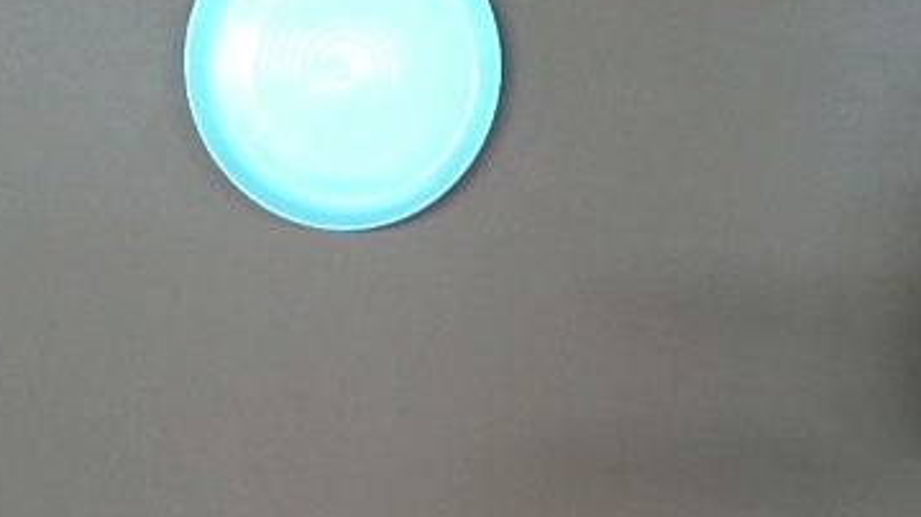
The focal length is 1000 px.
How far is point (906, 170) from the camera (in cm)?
58.9
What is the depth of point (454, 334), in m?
0.627
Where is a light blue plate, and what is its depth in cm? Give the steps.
Location: (344, 42)
Opposite edges: (185, 63), (500, 63)
Size in the image = 500 - 185 = 315 px
Real size: about 18.4 cm
Distance = focal length * real size / size in the image = 1000 * 18.4 / 315 = 58.4 cm
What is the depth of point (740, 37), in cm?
57.6
